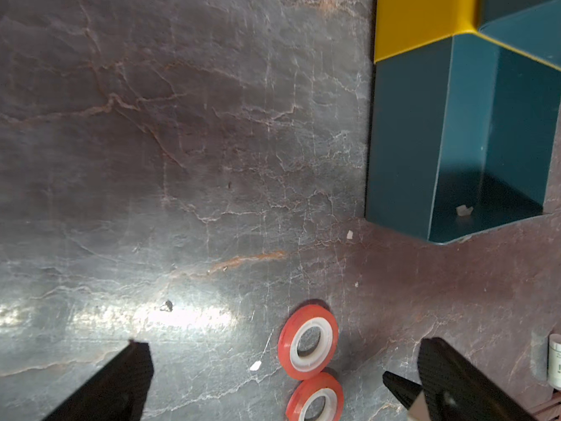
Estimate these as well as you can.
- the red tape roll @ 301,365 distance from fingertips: 14 centimetres
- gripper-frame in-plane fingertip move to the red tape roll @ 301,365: 1 centimetre to the right / 12 centimetres down
